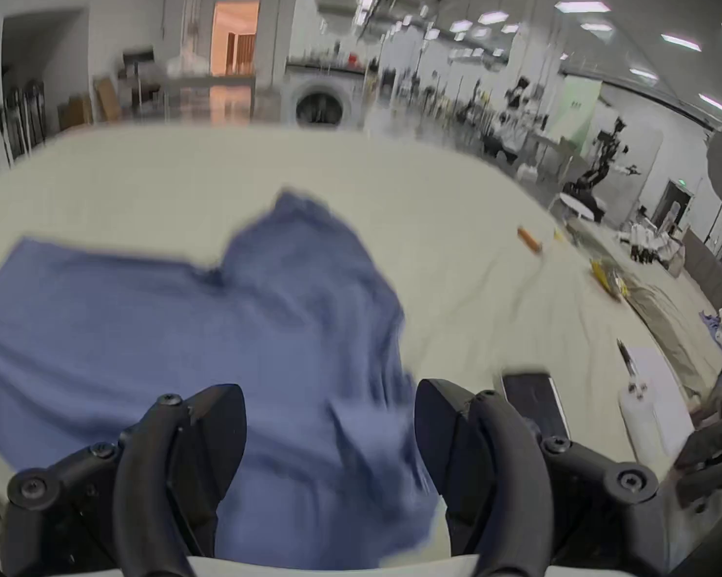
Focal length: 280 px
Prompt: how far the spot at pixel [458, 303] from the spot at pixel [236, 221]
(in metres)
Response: 0.344

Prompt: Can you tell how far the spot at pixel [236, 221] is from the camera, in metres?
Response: 0.388

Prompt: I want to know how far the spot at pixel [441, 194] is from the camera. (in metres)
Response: 0.621

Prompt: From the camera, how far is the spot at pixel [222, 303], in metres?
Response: 0.281

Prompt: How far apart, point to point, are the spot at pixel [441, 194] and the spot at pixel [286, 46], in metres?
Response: 6.753

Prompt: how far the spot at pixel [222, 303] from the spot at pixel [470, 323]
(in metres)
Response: 0.294

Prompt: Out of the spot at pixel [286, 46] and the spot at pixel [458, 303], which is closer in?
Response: spot at pixel [458, 303]

